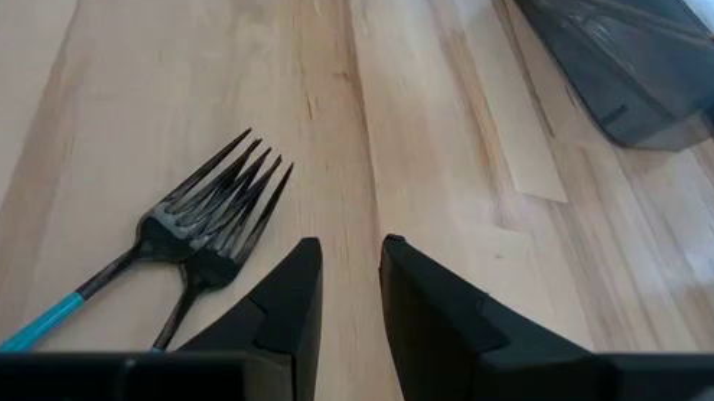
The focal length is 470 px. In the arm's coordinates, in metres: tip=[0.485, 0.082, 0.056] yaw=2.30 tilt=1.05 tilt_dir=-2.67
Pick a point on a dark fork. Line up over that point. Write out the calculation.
Dark fork: pixel (201, 214)
Spot straight below the gripper: (266, 335)
Offset right in the picture ≈ -0.029 m
Offset up in the picture ≈ 0.038 m
Picture right, in the arm's axes = (cos(yaw), sin(yaw)) = (cos(2.30), sin(2.30)) = (-0.666, 0.746)
Picture up, in the arm's axes = (-sin(yaw), cos(yaw)) = (-0.746, -0.666)
Move = offset right × picture right + offset up × picture up = -0.029 × (-0.666, 0.746) + 0.038 × (-0.746, -0.666) = (-0.009, -0.047) m
New position = tip + move = (0.485, 0.082) + (-0.009, -0.047) = (0.476, 0.035) m
Length of the move = √((-0.009)² + (-0.047)²) = 0.048 m
Lined up before moving (within 0.02 m)? 0.048 ≥ 0.02, so no
